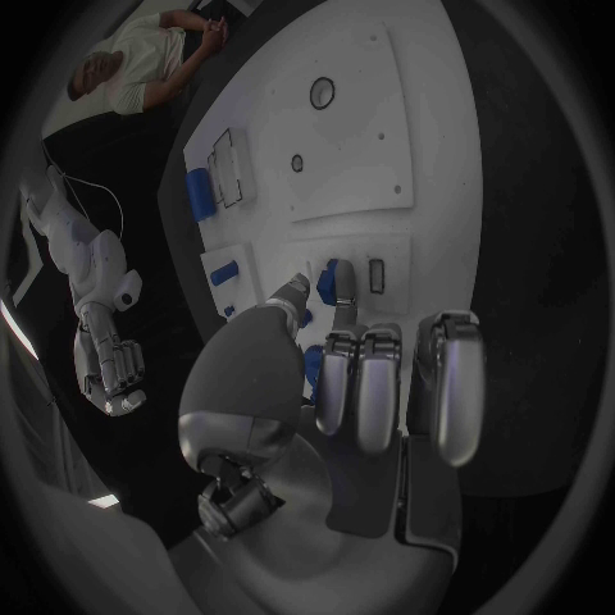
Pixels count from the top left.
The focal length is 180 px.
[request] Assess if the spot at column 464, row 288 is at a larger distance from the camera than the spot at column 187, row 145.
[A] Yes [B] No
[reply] B
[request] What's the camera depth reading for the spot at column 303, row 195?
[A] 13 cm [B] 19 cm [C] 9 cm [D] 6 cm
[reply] A
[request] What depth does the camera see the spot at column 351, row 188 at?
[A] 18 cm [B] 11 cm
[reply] B
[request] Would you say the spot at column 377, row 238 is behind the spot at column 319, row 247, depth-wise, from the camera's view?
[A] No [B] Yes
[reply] A
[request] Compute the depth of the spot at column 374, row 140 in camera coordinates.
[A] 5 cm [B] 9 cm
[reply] B
